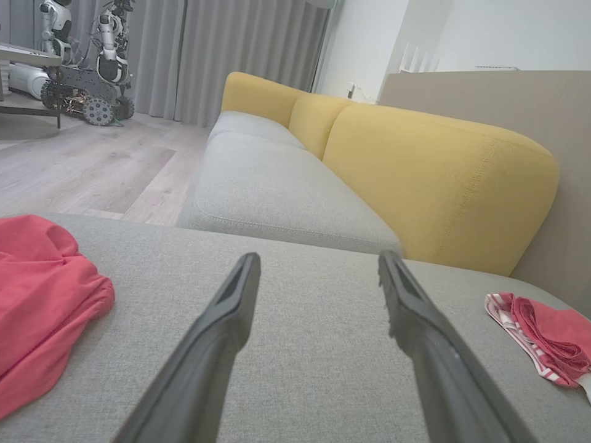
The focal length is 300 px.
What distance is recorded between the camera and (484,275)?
2.072ft

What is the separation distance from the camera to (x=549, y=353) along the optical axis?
1.141 feet

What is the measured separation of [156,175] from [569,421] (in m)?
1.889

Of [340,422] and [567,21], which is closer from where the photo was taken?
[340,422]

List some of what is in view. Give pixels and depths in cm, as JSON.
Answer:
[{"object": "yellow backrest", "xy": [433, 178], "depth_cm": 79.5}]

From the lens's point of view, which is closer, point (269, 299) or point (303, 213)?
point (269, 299)

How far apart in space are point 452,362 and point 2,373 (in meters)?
0.267

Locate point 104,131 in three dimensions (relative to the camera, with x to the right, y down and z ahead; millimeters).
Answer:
(-1403, -663, 2301)

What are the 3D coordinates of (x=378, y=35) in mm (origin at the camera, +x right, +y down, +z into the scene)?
(555, -1238, 1994)

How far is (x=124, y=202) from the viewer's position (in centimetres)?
134.3

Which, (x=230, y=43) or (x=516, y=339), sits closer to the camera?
(x=516, y=339)

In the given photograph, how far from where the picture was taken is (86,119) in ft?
7.878

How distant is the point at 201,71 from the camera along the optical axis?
3.302 metres

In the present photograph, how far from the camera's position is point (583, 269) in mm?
666

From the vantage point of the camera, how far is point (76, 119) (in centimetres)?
243.1

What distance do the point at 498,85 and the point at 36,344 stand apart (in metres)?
1.335

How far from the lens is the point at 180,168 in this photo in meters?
1.974

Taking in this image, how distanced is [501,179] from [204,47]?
3383 millimetres
